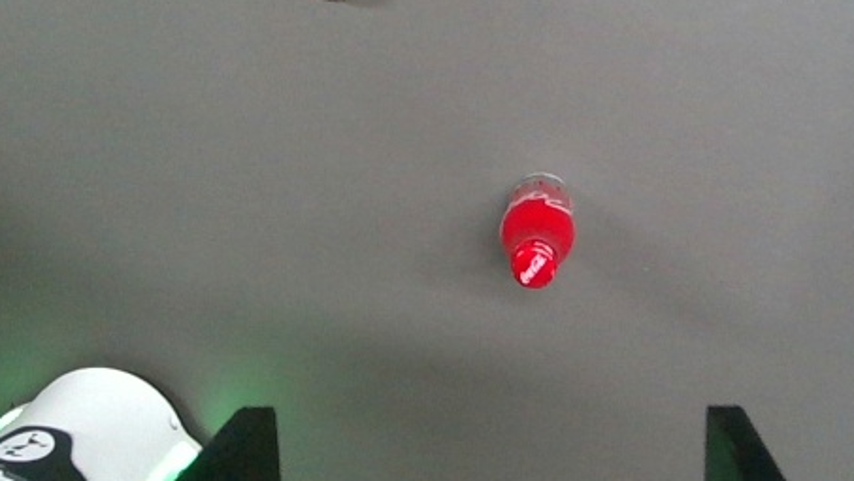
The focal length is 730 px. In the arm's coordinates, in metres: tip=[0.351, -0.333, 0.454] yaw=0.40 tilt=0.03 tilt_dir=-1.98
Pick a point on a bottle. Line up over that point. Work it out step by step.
Bottle: at (540, 217)
Going straight down, the gripper lands at: (531, 154)
Offset right in the picture ≈ 0.008 m
Offset up in the picture ≈ -0.027 m
Picture right, in the arm's axes = (cos(yaw), sin(yaw)) = (cos(0.40), sin(0.40)) = (0.921, 0.389)
Picture up, in the arm's axes = (-sin(yaw), cos(yaw)) = (-0.389, 0.921)
Move = offset right × picture right + offset up × picture up = 0.008 × (0.921, 0.389) + (-0.027) × (-0.389, 0.921) = (0.018, -0.022) m
New position = tip + move = (0.351, -0.333) + (0.018, -0.022) = (0.369, -0.355) m
Distance to move = √(0.018² + (-0.022)²) = 0.028 m
Already lined up (within 0.02 m)? 0.028 ≥ 0.02, so no
